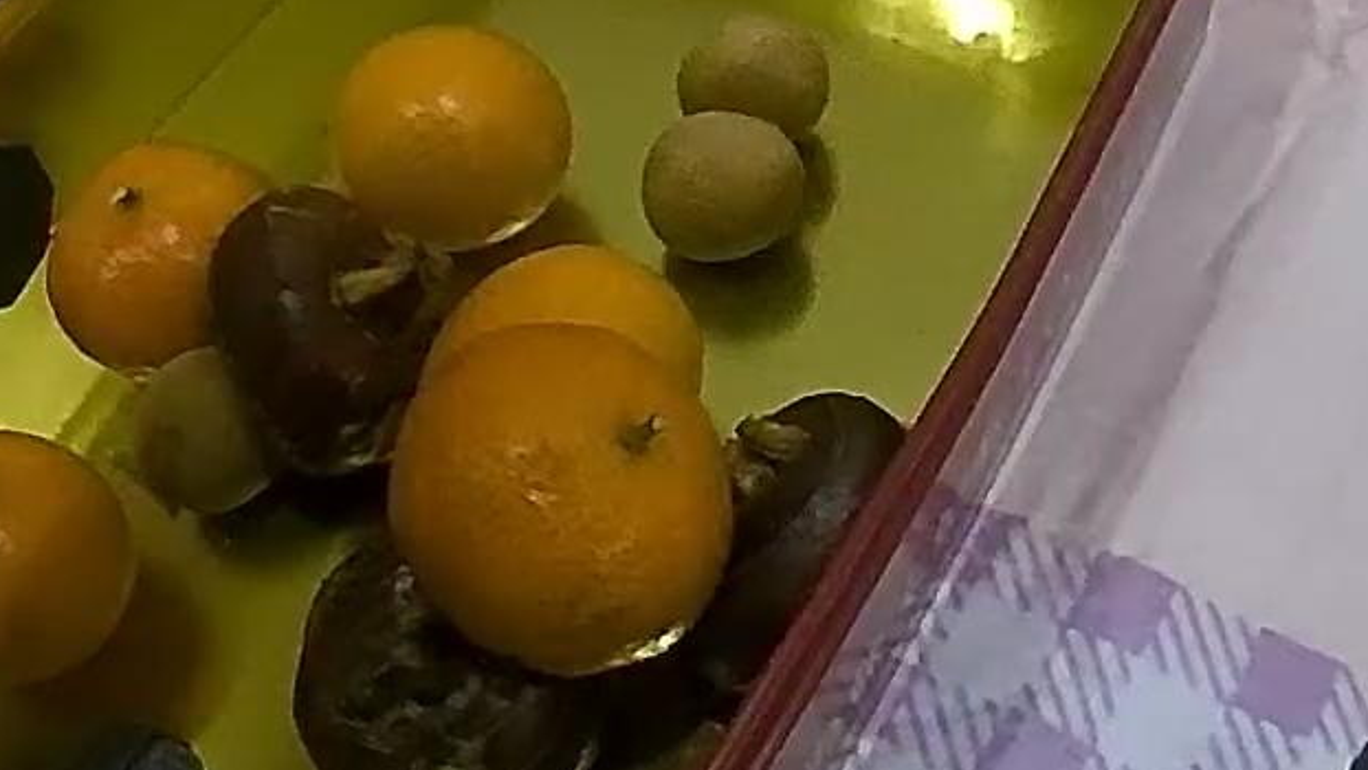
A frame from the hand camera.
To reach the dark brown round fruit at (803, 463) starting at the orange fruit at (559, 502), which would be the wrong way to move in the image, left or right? Left.
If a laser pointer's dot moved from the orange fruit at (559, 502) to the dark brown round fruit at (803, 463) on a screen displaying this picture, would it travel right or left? Right.
